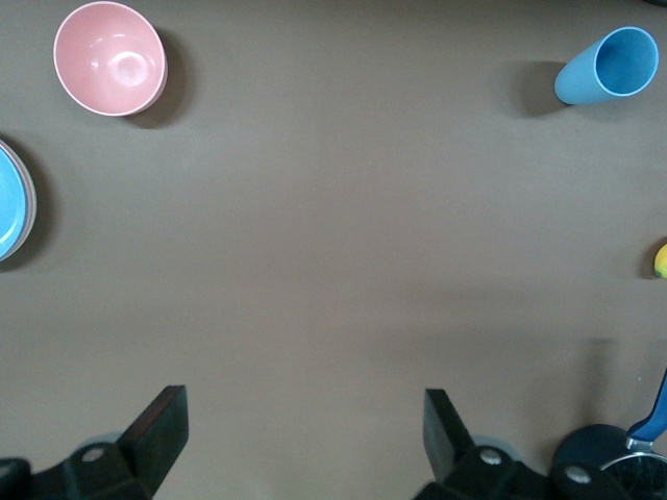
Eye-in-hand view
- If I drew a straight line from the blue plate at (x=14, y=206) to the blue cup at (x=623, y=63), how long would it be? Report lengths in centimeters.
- 84.4 cm.
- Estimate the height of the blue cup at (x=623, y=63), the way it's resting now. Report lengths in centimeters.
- 9.6 cm.
